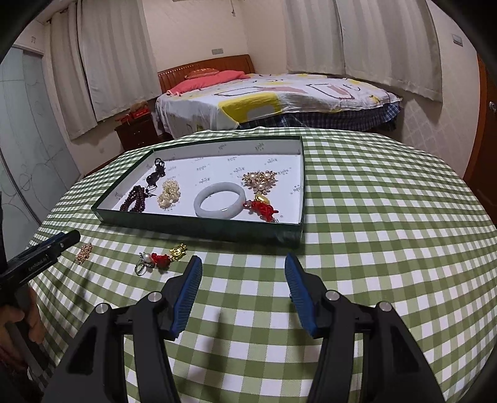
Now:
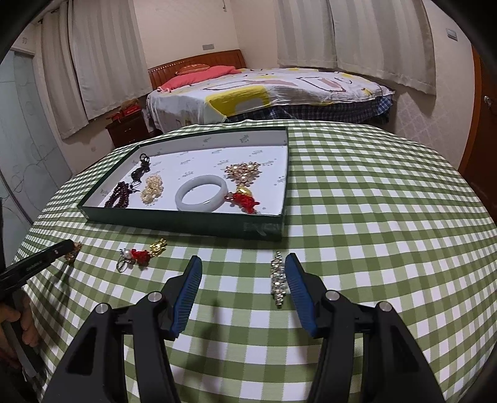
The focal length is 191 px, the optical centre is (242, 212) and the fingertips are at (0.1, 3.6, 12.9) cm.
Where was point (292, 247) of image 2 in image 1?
[308, 253]
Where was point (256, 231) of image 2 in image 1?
[275, 238]
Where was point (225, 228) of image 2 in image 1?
[245, 235]
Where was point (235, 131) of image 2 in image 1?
[250, 139]
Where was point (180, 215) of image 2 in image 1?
[199, 221]
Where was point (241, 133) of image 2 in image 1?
[256, 141]
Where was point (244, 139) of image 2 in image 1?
[259, 147]
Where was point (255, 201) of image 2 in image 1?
[274, 210]
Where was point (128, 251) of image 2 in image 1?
[147, 255]
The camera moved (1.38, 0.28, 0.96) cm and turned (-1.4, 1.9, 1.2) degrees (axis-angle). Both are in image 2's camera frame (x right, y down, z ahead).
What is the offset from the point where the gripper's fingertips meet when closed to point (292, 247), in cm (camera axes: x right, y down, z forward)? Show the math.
Match in image 1: (308, 253)
Lens distortion: small
Corrected for the turn = (308, 253) rotated by (1.4, -1.9, -1.2) degrees = (301, 246)
Shift in x = 301 - 292 = 9 px, too small to triangulate
Estimated depth: about 16.9 cm
Right of the camera: about 4.6 cm
Down from the camera: about 3.2 cm
Offset = (right, down, depth) - fingertips = (4.6, 3.2, 16.9) - (0.1, 3.6, 12.9) = (4.5, -0.4, 4.0) cm
Between the fingers? no
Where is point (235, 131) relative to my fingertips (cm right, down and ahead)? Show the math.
Match in image 1: (250, 139)
Lens distortion: small
Corrected for the turn = (250, 139) rotated by (1.4, -1.9, -1.2) degrees = (242, 134)
Shift in x = 242 - 235 = 7 px, too small to triangulate
Estimated depth: about 31.7 cm
Right of the camera: about -1.2 cm
Down from the camera: about -14.4 cm
Offset = (right, down, depth) - fingertips = (-1.2, -14.4, 31.7) - (0.1, 3.6, 12.9) = (-1.3, -18.0, 18.8) cm
Between the fingers? no
